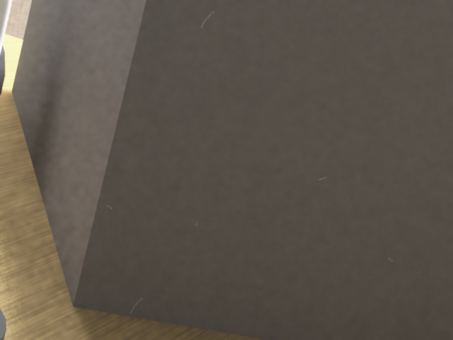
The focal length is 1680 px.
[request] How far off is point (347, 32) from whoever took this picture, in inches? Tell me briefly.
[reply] Around 21 inches.
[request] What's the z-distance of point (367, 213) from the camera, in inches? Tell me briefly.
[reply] Depth: 21 inches.
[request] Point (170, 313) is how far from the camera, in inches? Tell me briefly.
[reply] The depth is 21 inches.
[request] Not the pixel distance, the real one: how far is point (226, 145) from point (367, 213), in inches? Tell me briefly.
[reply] They're about 2 inches apart.
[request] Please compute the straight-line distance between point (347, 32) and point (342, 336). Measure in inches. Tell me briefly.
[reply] 4 inches or so.
